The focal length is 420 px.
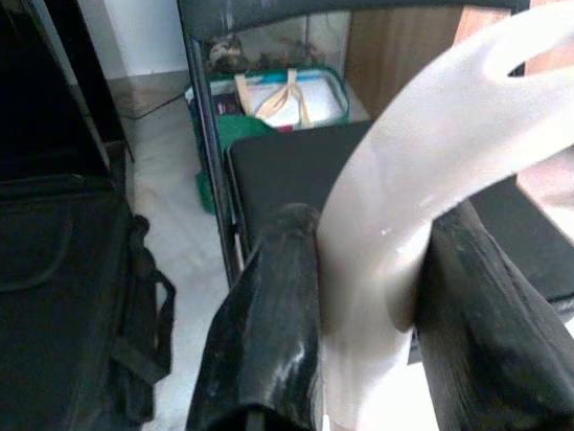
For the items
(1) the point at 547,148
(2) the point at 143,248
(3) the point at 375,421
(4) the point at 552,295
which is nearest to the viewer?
(1) the point at 547,148

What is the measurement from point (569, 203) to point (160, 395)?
1.063 meters

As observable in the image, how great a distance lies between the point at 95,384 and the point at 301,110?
2.097 feet

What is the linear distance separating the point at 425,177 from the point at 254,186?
1.656 feet

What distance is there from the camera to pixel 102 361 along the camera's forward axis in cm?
60.1

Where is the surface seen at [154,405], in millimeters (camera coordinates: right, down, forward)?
(-239, 342, 775)

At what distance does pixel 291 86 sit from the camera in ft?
3.196

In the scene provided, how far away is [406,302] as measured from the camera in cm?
7.6

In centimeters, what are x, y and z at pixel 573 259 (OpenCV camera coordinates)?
(33.3, 5.2, 48.9)

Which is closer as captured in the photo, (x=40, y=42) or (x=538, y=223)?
(x=538, y=223)

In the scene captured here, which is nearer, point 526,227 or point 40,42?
point 526,227

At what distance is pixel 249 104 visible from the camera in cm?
95.2

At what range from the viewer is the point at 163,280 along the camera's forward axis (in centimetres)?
85.6

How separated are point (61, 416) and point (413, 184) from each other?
61.3 centimetres

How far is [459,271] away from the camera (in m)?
0.064

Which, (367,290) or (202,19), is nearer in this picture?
(367,290)

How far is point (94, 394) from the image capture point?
57.4 cm

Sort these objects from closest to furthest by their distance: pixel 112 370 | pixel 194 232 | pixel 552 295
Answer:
pixel 552 295, pixel 112 370, pixel 194 232

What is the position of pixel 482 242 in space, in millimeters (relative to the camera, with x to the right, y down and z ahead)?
(31, 4, 68)

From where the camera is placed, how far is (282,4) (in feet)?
1.545

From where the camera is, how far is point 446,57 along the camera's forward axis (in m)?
0.066

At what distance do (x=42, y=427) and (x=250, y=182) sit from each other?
0.392 meters

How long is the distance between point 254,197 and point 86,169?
495mm
